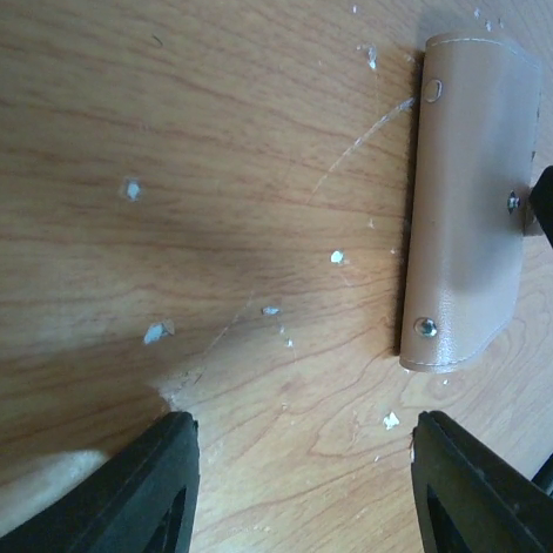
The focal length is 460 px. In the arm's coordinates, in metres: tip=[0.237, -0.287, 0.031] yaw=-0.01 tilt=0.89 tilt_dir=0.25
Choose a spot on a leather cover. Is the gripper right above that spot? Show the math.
Leather cover: at (481, 82)
Where the gripper would land: (237, 408)
Gap right in the image ≈ 0.083 m
Gap up in the image ≈ 0.080 m
Image right, in the arm's axes = (cos(yaw), sin(yaw)) = (cos(-0.01), sin(-0.01)) = (1.000, -0.010)
Image up, in the arm's axes = (-sin(yaw), cos(yaw)) = (0.010, 1.000)
Move = gap right × image right + gap up × image up = 0.083 × (1.000, -0.010) + 0.080 × (0.010, 1.000) = (0.084, 0.079) m
Target = tip + move = (0.237, -0.287) + (0.084, 0.079) = (0.321, -0.208) m
Length of the move = √(0.084² + 0.079²) = 0.115 m
Lined up (within 0.02 m)? 0.115 ≥ 0.02, so no
